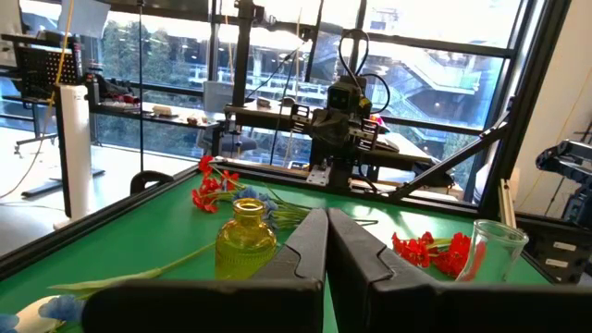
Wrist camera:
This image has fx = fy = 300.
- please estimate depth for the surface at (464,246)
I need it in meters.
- 0.523 m.
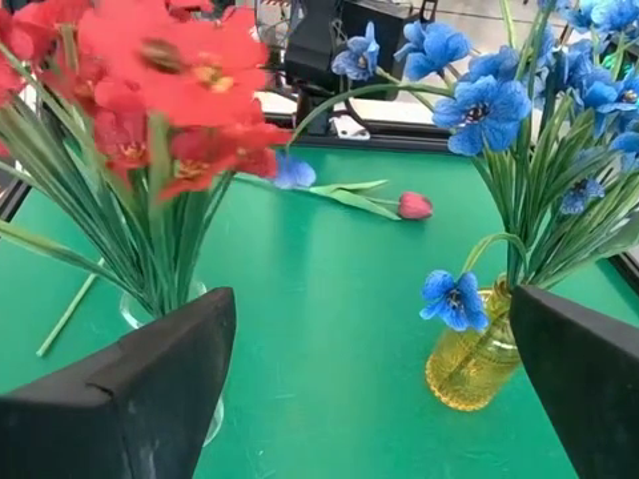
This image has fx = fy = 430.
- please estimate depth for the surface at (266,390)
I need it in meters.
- 0.361 m.
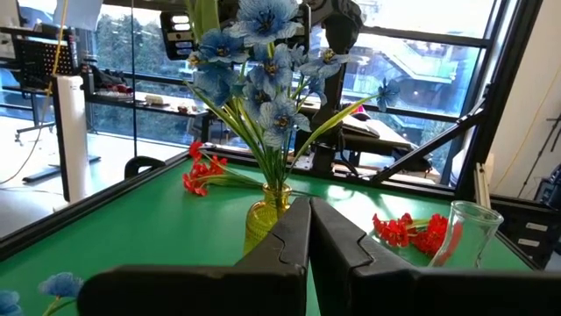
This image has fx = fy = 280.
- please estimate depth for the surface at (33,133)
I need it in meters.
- 3.497 m.
